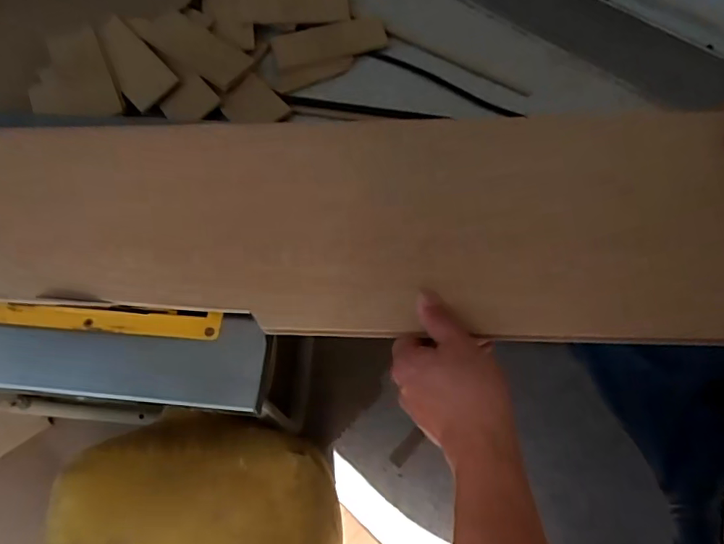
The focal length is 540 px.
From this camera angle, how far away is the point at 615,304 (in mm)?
426

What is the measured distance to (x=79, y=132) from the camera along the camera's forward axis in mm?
528

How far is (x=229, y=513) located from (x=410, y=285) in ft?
0.78

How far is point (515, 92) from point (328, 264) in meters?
0.64

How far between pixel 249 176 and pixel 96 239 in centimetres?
15.2

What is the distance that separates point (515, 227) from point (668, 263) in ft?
0.40

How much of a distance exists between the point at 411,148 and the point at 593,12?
2.463 ft

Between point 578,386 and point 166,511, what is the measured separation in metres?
0.55

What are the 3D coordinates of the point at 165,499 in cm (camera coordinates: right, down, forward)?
(-16.2, 18.7, 44.1)

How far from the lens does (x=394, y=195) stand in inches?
19.09

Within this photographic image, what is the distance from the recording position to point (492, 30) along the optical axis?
1.01m

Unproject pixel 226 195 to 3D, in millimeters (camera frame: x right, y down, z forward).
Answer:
(-131, -73, 515)

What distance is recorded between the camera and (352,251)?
18.58 inches

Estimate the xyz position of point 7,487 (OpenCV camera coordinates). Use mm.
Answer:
(-465, 282, 699)

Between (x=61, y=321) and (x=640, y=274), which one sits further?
(x=61, y=321)

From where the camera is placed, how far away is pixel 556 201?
47.1 cm

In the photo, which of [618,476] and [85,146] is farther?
[618,476]

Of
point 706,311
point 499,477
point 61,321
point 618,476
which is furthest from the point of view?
point 618,476

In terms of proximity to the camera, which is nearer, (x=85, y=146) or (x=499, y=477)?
(x=499, y=477)

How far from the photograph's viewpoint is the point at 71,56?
0.96 m

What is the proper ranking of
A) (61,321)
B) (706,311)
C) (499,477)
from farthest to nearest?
1. (61,321)
2. (706,311)
3. (499,477)

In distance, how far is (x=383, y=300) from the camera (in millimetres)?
449

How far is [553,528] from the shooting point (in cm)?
65.2
